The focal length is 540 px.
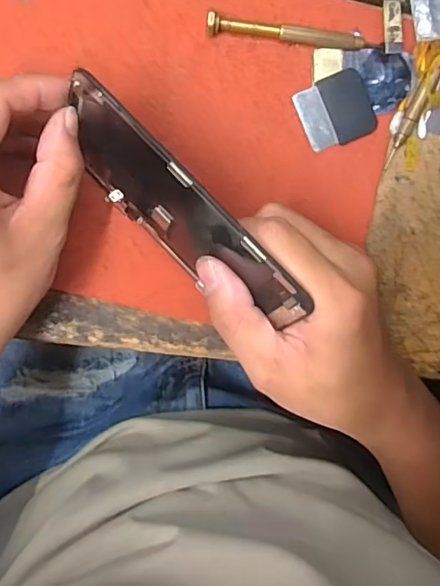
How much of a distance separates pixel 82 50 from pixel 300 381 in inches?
8.28

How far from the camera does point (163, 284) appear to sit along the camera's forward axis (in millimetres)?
313

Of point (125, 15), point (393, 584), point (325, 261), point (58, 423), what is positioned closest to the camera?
point (325, 261)

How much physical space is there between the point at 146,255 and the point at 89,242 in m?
0.033

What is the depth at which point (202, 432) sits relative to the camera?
400 millimetres

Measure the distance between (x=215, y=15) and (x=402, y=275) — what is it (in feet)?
0.612

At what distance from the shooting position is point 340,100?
0.958 ft

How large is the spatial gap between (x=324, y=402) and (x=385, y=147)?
14.9 centimetres

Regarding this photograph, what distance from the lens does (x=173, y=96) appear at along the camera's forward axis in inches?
11.42

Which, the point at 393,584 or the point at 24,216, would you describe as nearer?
the point at 24,216

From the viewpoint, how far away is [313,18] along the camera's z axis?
0.284 metres

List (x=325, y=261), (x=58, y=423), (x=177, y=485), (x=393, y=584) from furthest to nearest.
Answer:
(x=58, y=423) > (x=177, y=485) > (x=393, y=584) > (x=325, y=261)

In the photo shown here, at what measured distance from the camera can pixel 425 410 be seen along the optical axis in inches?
11.74

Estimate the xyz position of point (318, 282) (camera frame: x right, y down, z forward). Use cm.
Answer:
(4.3, -0.6, 23.5)

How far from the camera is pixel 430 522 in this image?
330 mm

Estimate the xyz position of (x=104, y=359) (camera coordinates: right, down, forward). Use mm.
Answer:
(-89, 48, 437)

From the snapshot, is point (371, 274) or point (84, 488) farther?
point (84, 488)

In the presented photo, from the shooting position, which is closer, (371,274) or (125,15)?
(371,274)

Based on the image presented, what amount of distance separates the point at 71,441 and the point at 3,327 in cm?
21.2

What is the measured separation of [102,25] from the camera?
28.1 cm

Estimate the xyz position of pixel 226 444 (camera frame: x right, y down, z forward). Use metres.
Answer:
(0.006, 0.099, 0.384)

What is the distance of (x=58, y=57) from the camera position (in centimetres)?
28.1

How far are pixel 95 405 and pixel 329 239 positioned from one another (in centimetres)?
26.7
